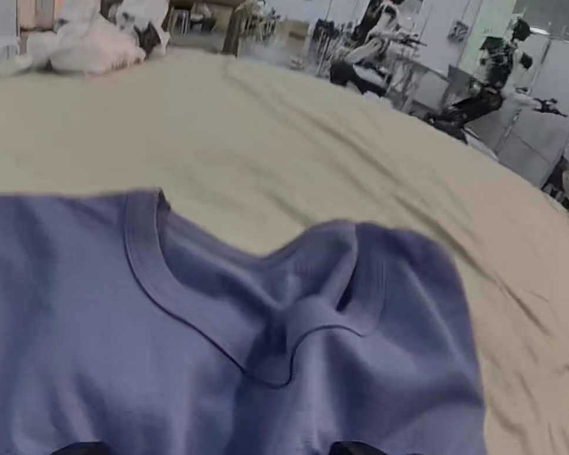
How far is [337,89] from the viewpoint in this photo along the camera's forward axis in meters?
0.840

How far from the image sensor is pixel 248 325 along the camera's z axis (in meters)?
0.164

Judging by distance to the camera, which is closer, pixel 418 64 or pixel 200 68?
pixel 200 68

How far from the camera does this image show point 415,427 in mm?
138

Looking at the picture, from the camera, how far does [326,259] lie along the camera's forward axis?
0.642 ft

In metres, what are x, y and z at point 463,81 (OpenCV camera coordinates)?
(1.940, -1.626, 3.127)

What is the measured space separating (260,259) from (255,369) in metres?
0.073

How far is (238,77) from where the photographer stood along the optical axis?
2.072 ft

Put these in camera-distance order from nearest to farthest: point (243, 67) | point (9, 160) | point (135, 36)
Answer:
point (9, 160) → point (135, 36) → point (243, 67)

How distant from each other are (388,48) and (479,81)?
1580mm

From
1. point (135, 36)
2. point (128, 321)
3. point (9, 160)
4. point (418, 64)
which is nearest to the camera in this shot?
point (128, 321)

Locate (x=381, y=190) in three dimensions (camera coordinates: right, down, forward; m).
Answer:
(0.103, -0.042, 0.347)

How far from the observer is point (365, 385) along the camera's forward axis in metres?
0.141

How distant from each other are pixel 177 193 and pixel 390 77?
427.3 cm

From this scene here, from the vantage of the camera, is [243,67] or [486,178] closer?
[486,178]

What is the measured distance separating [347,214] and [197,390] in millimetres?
191

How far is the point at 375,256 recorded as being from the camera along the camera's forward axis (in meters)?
0.203

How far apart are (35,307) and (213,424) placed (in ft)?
0.345

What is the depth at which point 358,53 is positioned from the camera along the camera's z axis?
12.241 ft

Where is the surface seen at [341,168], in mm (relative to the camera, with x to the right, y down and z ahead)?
(61, -64, 356)

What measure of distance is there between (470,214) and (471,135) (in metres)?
2.687

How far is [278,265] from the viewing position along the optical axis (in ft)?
0.636

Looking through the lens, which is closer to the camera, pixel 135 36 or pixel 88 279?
pixel 88 279
